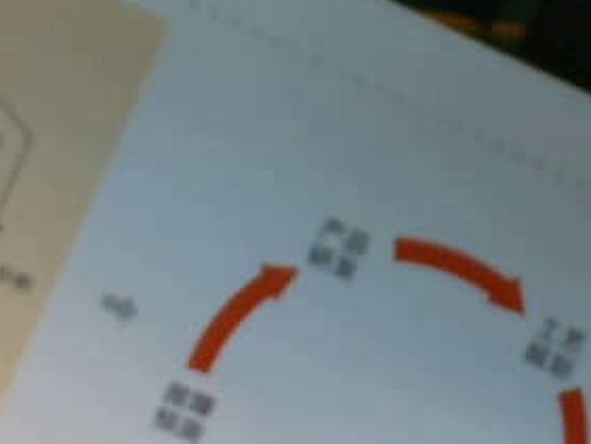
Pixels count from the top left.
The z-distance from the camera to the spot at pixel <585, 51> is 0.123 m.
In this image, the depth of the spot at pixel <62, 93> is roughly 0.129 m.
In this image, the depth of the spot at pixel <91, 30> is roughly 0.129 m.
